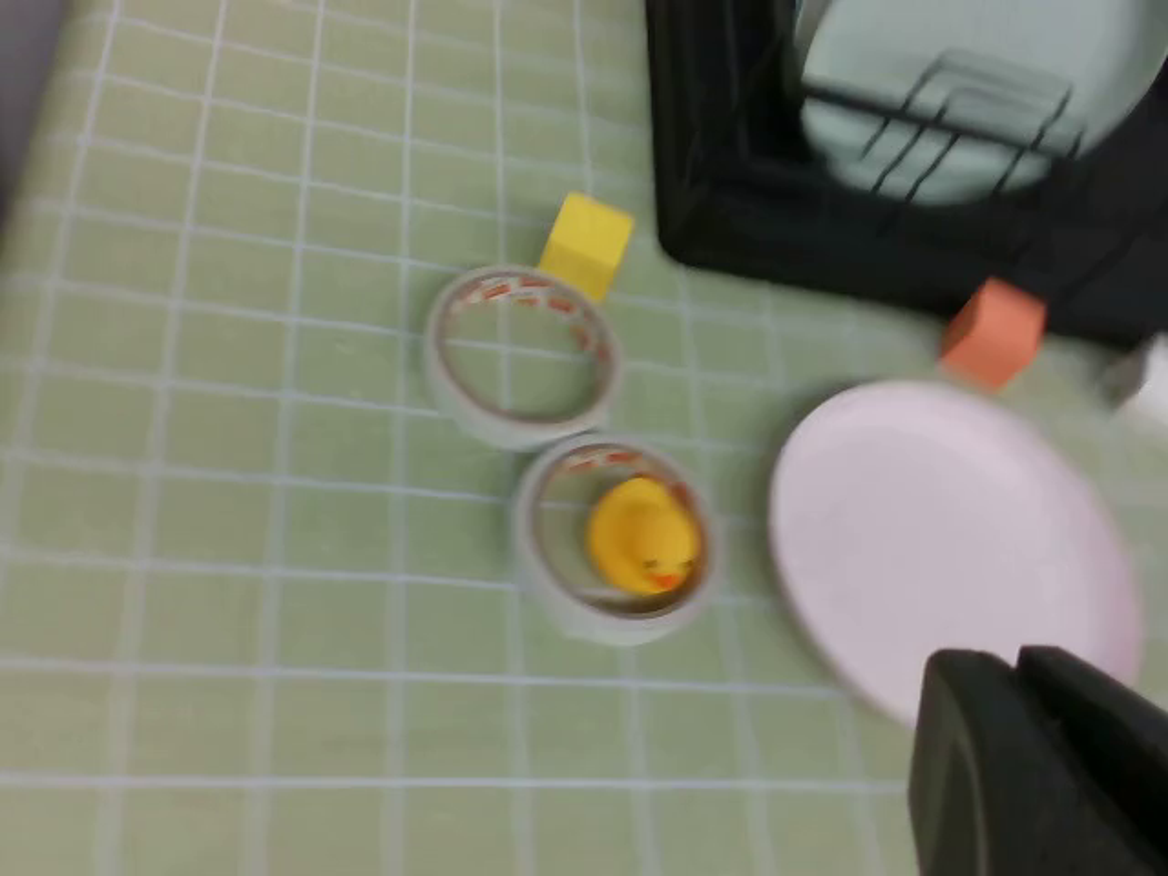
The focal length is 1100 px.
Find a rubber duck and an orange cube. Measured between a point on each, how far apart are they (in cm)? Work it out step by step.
Rubber duck: at (643, 533), depth ≈ 46.1 cm
Orange cube: at (991, 342), depth ≈ 57.3 cm
Difference in the image plane ≈ 20.8 cm
Depth difference = 57.3 - 46.1 = 11.2 cm
Distance = √(difference in the image plane² + depth difference²) = √(20.8² + 11.2²) = 23.6 cm
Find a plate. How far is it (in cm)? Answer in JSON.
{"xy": [931, 528], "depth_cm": 54.0}
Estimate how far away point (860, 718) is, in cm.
47.7
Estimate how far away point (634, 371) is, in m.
0.538
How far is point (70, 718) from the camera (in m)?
0.391
